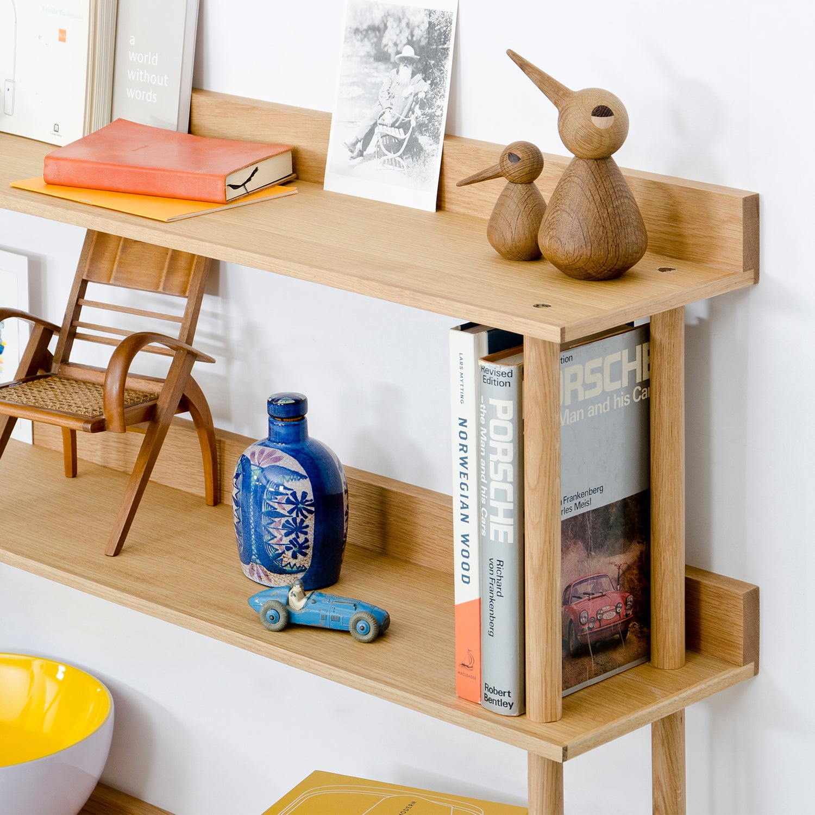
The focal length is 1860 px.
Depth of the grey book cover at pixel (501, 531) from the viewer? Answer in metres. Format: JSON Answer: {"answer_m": 1.113}
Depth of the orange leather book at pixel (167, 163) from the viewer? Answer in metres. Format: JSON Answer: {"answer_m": 1.293}
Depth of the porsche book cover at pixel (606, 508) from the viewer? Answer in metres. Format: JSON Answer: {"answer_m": 1.156}
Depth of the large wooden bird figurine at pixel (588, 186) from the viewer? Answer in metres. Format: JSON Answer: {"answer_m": 1.103}
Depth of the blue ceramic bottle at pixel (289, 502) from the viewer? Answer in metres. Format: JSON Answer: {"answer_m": 1.305}
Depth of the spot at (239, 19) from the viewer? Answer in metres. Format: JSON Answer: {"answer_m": 1.387}
